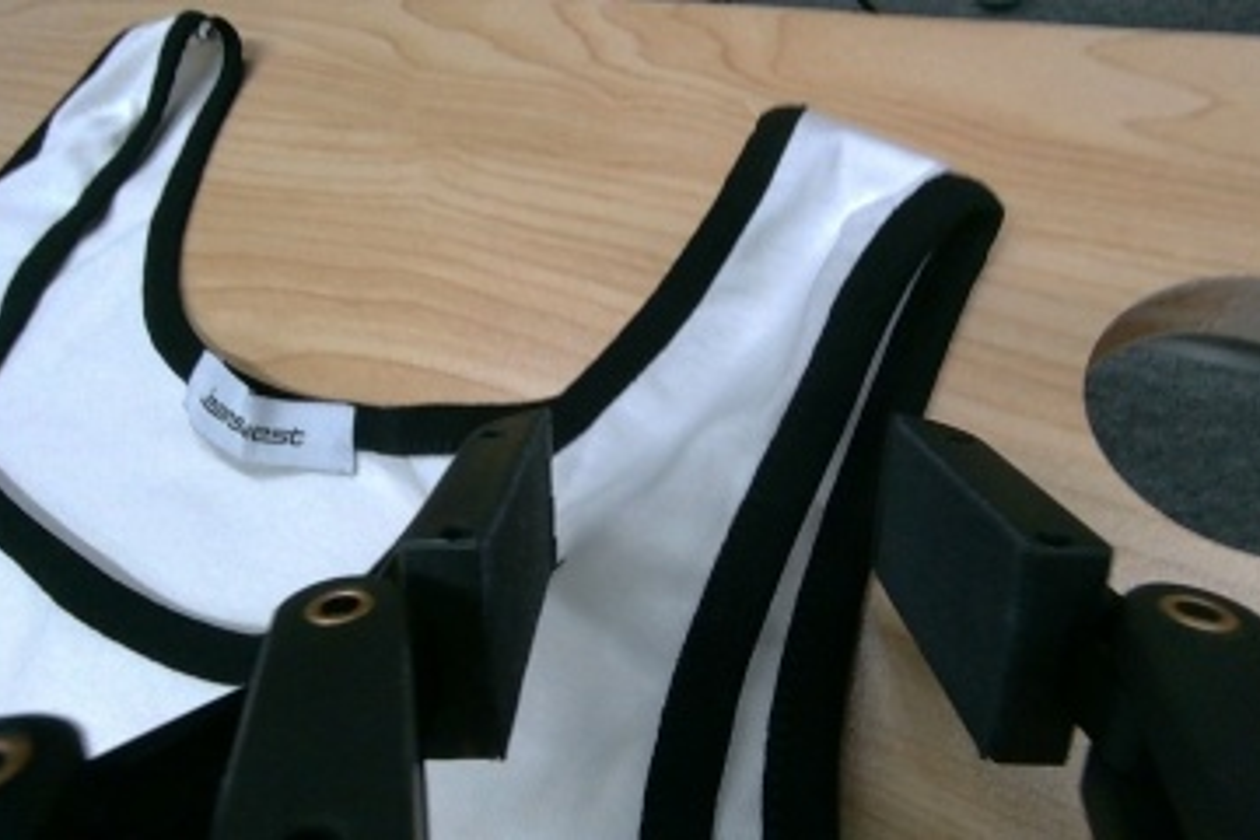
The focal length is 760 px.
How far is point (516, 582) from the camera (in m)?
0.081
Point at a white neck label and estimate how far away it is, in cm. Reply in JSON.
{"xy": [271, 421], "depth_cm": 15.9}
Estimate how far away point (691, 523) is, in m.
0.116
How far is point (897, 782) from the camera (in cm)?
10.6
